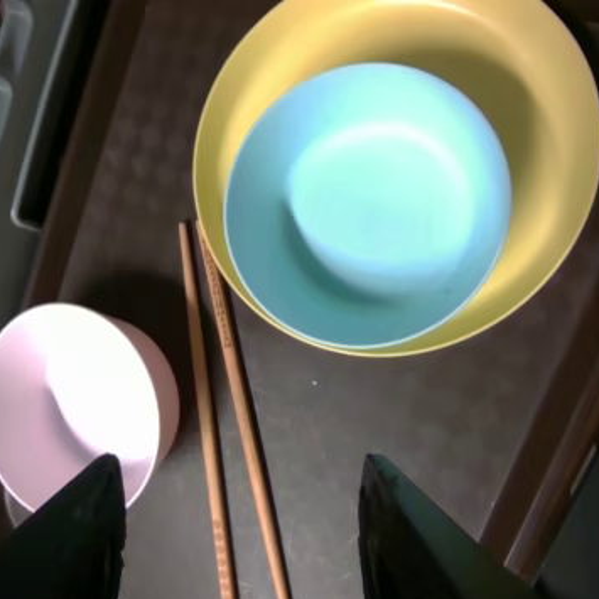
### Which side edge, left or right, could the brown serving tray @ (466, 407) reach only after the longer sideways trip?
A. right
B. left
B.

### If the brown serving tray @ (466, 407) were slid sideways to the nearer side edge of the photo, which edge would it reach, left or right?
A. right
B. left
A.

